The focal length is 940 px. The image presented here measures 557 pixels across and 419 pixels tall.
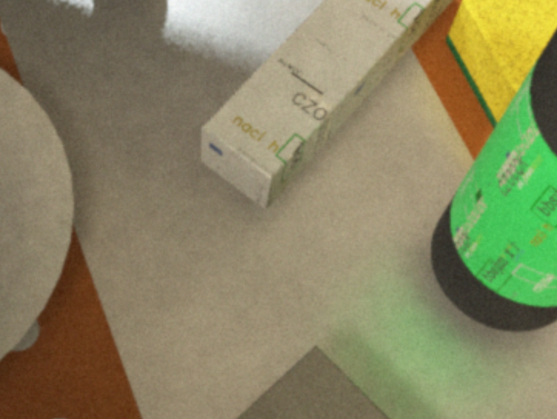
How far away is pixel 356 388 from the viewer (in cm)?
41.2

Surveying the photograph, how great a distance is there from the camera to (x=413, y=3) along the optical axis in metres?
0.49

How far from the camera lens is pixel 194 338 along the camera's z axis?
450mm

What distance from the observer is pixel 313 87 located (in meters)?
0.47

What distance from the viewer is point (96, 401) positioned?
43.3 centimetres

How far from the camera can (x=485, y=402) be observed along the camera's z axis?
1.476 ft

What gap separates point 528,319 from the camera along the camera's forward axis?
1.467 ft

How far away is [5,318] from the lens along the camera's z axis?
0.43m
